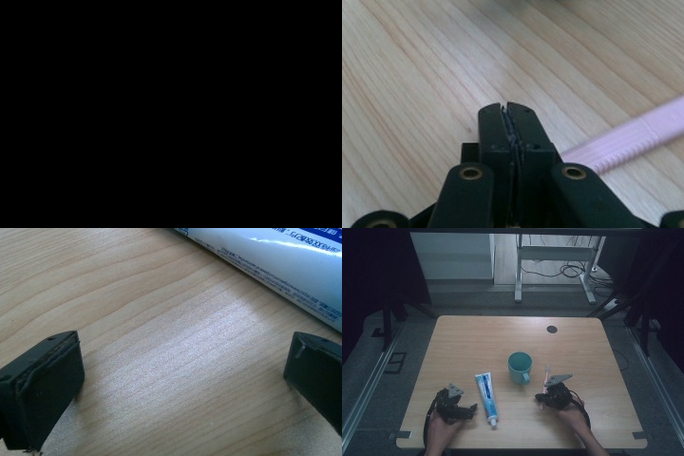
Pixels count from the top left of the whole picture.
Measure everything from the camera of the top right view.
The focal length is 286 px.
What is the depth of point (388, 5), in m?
0.157
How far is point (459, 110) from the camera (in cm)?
12.4
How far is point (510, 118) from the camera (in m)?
0.092
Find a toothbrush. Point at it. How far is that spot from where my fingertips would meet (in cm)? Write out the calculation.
Where the fingertips would meet: at (501, 126), depth ~ 11.2 cm
Toothbrush: at (662, 127), depth ~ 10.9 cm
Ahead = object depth - fingertip depth = 10.9 - 11.2 = -0.3 cm
Right of the fingertips ~ 6.2 cm
Down from the fingertips ~ 0.0 cm
Straight-line distance = sqrt(ahead**2 + right**2 + down**2) = sqrt((-0.3)**2 + 6.2**2 + 0.0**2) = 6.2 cm
